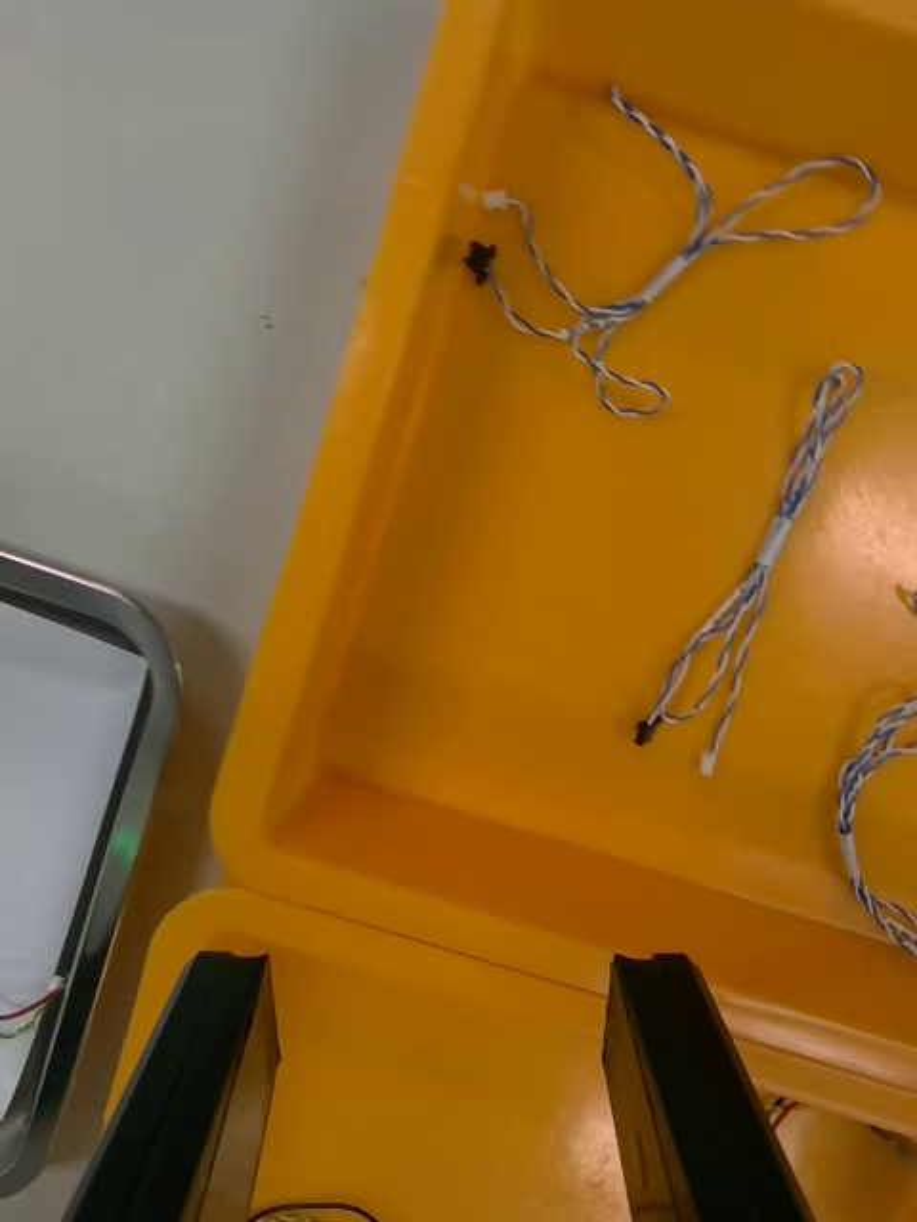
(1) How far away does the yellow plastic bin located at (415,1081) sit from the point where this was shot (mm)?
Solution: About 312 mm.
